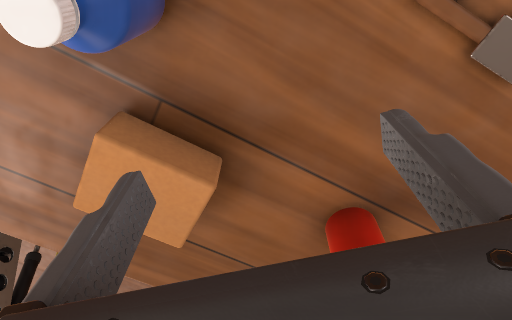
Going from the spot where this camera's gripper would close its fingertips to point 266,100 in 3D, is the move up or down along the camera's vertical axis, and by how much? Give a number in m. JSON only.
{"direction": "up", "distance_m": 0.051}

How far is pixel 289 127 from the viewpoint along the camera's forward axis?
28.9cm

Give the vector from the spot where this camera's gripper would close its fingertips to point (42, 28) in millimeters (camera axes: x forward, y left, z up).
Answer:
(-15, 92, 56)

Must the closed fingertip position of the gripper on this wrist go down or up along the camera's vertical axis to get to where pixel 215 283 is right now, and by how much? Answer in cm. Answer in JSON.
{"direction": "down", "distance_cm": 2.4}

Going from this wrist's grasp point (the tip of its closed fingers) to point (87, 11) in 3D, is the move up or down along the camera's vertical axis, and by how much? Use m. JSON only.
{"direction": "up", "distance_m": 0.073}

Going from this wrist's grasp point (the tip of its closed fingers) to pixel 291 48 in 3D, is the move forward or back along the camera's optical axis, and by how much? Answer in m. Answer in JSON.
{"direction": "forward", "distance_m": 0.103}

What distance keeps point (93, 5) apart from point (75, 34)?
0.058 feet

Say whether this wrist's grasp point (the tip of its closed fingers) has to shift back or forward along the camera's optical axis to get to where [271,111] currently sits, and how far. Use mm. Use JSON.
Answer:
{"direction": "forward", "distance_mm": 129}

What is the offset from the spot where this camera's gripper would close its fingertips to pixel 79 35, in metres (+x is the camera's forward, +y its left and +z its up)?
(0.015, 0.092, 0.064)

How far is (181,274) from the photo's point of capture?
1.265ft

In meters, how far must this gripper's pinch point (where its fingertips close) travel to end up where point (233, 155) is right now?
0.153

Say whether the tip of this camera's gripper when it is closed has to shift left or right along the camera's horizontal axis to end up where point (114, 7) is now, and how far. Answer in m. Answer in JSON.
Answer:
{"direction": "left", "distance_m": 0.074}

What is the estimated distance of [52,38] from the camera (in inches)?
5.52

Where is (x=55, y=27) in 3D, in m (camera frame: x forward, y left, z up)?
(0.138, 0.084, 0.056)

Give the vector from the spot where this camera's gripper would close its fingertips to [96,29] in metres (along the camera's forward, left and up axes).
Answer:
(0.016, 0.084, 0.067)

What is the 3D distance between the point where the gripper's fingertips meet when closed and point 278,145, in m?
0.147

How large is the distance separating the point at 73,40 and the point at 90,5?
0.023m

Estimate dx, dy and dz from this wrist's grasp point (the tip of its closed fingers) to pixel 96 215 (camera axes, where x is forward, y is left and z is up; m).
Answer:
(-0.027, 0.063, -0.021)

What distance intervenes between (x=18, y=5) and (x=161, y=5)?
0.365 ft

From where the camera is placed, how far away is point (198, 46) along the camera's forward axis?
256 mm
